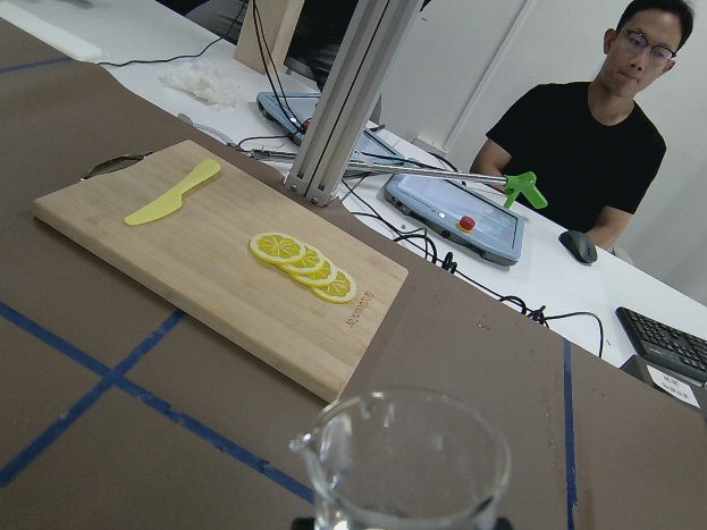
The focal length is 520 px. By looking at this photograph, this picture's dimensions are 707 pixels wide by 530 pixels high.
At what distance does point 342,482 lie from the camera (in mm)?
177

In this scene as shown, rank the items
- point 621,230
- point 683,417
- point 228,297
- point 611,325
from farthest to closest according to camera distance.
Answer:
1. point 621,230
2. point 611,325
3. point 683,417
4. point 228,297

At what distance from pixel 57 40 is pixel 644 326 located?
49.72 inches

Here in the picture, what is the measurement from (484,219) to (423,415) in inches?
37.38

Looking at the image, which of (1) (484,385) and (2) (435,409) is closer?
(2) (435,409)

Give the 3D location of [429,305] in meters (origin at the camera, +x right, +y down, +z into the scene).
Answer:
(0.093, 0.050, 0.641)

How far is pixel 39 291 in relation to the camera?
0.43 m

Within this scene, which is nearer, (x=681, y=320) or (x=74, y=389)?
(x=74, y=389)

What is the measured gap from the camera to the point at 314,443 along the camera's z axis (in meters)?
0.18

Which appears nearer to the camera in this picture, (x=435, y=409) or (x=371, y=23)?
(x=435, y=409)

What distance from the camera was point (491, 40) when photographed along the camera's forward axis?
229.0 cm

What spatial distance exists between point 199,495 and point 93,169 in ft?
1.25

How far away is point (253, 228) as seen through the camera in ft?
1.91

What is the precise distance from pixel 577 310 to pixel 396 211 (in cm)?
39.8

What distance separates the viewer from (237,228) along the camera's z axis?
57.2 centimetres

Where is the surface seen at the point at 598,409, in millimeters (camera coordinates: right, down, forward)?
(289, 170, 620)

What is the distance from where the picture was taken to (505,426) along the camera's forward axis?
1.749 feet

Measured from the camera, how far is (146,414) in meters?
0.39

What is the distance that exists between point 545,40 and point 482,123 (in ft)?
1.41

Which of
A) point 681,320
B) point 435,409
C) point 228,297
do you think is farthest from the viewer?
point 681,320

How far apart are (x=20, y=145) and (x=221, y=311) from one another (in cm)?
30.5

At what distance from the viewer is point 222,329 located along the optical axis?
46.6 cm

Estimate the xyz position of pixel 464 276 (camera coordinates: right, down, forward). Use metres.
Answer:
(0.190, 0.019, 0.894)
